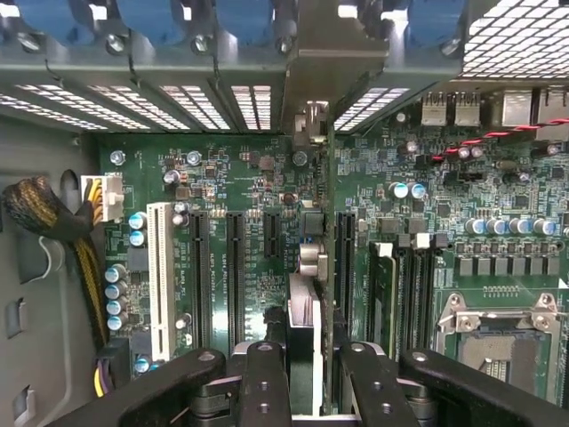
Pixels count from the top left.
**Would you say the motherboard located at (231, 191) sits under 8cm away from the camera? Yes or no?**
no

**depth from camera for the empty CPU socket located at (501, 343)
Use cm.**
20.7

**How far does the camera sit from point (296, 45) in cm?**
8.1

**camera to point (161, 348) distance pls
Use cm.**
19.1

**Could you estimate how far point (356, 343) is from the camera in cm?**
11.3

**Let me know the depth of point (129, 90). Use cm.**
10.4

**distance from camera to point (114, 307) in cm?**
19.0

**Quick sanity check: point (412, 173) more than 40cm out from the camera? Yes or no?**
no

